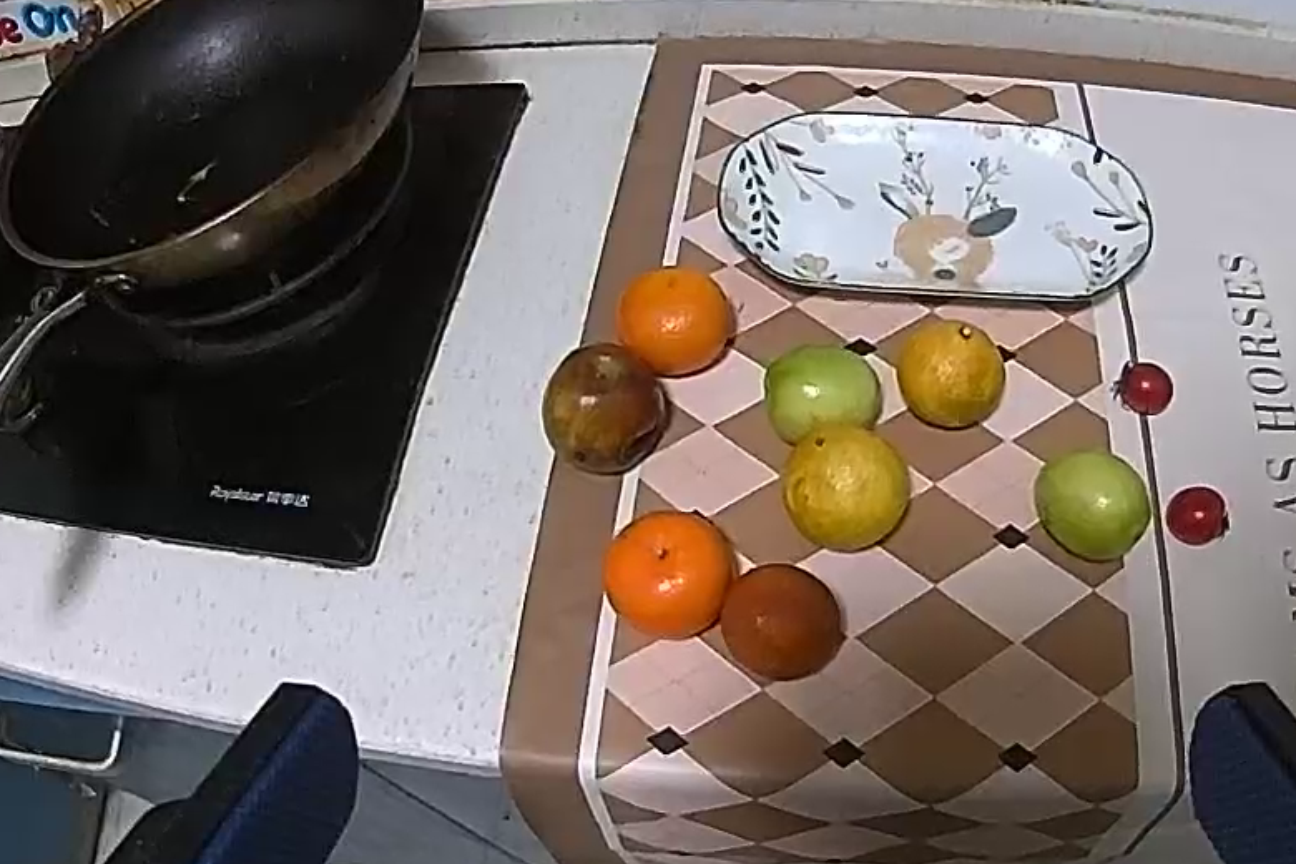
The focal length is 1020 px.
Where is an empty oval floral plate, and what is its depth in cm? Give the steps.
Location: (934, 208)
Edge pixels: (717, 194), (1155, 221)
Span in the image = √((1155 − 717)² + (221 − 194)²) = 439 px
Real span ≈ 28.6 cm
Distance = focal length × real span ÷ span in the image = 1020 × 28.6 ÷ 439 = 66.5 cm
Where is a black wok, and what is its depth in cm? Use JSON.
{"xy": [211, 125], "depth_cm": 64.9}
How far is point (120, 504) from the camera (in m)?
0.545
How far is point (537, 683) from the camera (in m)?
0.487
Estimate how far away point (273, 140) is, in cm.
64.6
